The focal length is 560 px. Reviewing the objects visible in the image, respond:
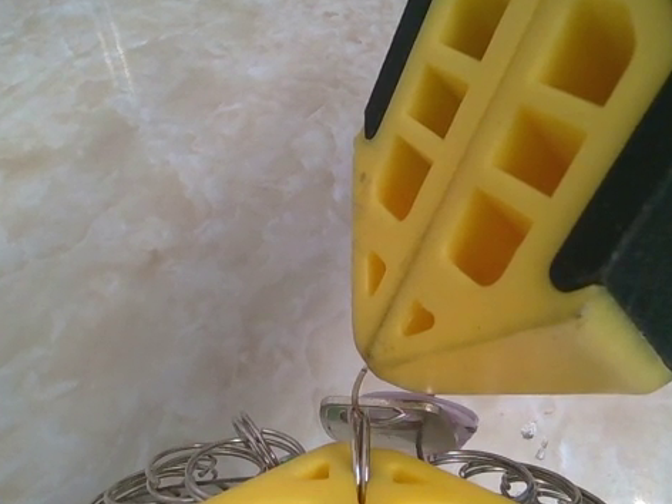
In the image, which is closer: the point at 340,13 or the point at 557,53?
the point at 557,53

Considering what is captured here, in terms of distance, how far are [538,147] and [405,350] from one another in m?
0.03

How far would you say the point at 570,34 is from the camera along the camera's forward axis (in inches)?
2.45

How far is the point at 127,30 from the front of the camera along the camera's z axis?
0.49 meters

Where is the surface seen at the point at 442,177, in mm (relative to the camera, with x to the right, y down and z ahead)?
(14, -10, 75)

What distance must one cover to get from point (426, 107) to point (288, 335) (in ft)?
0.71

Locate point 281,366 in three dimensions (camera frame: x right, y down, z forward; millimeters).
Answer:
(-27, 56, 274)

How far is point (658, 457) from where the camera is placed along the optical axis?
242 mm

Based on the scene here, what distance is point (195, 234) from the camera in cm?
33.1

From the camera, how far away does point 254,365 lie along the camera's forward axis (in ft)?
0.90

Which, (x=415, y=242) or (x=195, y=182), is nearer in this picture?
(x=415, y=242)

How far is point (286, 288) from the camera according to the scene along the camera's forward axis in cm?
30.5

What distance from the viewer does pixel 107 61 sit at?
45.3 cm

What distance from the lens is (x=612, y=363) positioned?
0.207 feet

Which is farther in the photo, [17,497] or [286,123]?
[286,123]

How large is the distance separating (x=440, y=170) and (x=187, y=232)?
10.86 inches

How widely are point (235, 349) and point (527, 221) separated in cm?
23.5

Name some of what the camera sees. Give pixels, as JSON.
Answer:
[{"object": "keyring", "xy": [403, 419]}]
